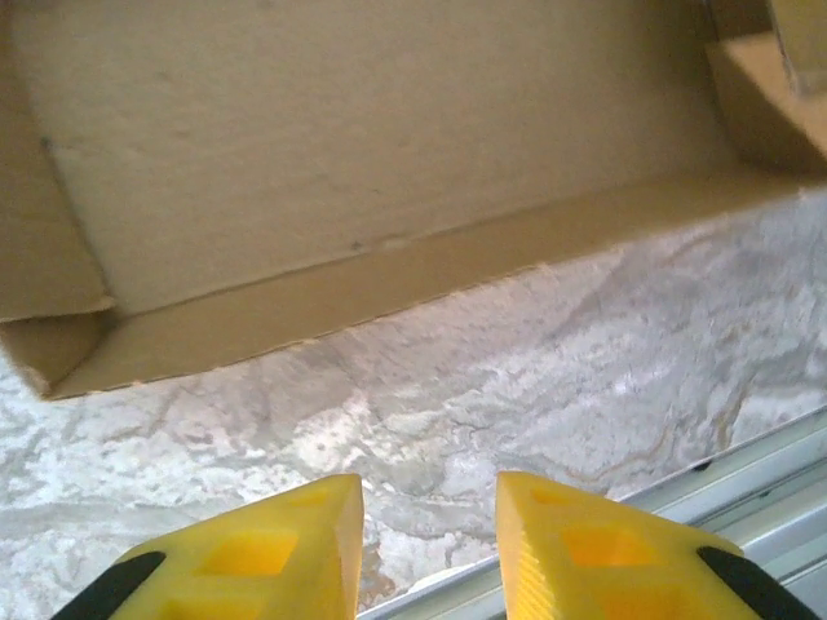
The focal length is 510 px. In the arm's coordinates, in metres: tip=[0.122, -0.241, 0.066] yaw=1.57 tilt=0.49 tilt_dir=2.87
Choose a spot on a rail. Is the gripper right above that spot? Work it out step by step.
Rail: pixel (763, 478)
Going straight down, the gripper lands at: (401, 438)
Error right in the image ≈ 0.117 m
Error up in the image ≈ -0.017 m
Image right, in the arm's axes = (cos(yaw), sin(yaw)) = (cos(1.57), sin(1.57)) = (0.001, 1.000)
Image up, in the arm's axes = (-sin(yaw), cos(yaw)) = (-1.000, 0.001)
Move = error right * image right + error up * image up = 0.117 * (0.001, 1.000) + (-0.017) * (-1.000, 0.001) = (0.017, 0.117) m
Goal = tip + move = (0.122, -0.241) + (0.017, 0.117) = (0.139, -0.124) m
Length of the move = sqrt(0.017^2 + 0.117^2) = 0.118 m
Lined up (within 0.02 m)? 0.118 >= 0.02, so no
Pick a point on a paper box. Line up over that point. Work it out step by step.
Paper box: pixel (361, 144)
Going straight down, the gripper lands at: (401, 438)
Error right in the image ≈ -0.011 m
Error up in the image ≈ 0.084 m
Image right, in the arm's axes = (cos(yaw), sin(yaw)) = (cos(1.57), sin(1.57)) = (0.001, 1.000)
Image up, in the arm's axes = (-sin(yaw), cos(yaw)) = (-1.000, 0.001)
Move = error right * image right + error up * image up = -0.011 * (0.001, 1.000) + 0.084 * (-1.000, 0.001) = (-0.084, -0.011) m
Goal = tip + move = (0.122, -0.241) + (-0.084, -0.011) = (0.038, -0.252) m
Length of the move = sqrt((-0.084)^2 + (-0.011)^2) = 0.085 m
Lined up before the move (within 0.02 m)? 0.085 >= 0.02, so no
